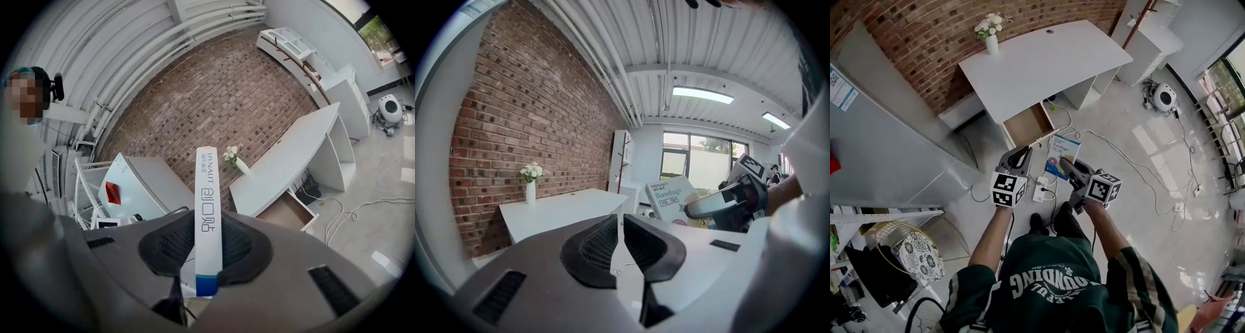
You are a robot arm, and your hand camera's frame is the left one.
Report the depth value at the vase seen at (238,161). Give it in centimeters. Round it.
93 centimeters
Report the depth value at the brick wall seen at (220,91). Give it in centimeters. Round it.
98 centimeters
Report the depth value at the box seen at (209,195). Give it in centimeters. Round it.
9 centimeters
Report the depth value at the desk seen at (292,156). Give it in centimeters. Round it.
55 centimeters
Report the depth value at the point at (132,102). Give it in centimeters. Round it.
107 centimeters
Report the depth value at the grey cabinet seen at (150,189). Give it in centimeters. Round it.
55 centimeters
